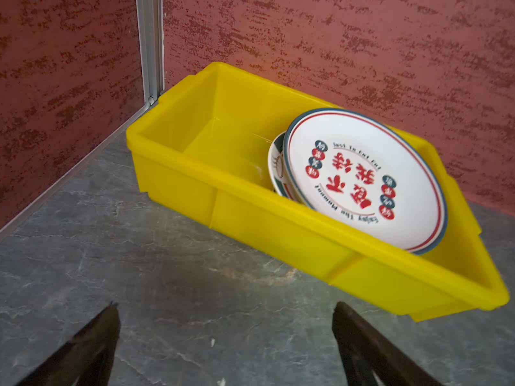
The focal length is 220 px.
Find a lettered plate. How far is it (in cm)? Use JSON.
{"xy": [360, 176], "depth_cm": 27.9}
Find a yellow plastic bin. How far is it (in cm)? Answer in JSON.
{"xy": [199, 142], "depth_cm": 37.2}
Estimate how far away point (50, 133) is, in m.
0.295
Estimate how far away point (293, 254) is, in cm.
23.8
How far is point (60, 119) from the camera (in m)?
0.303
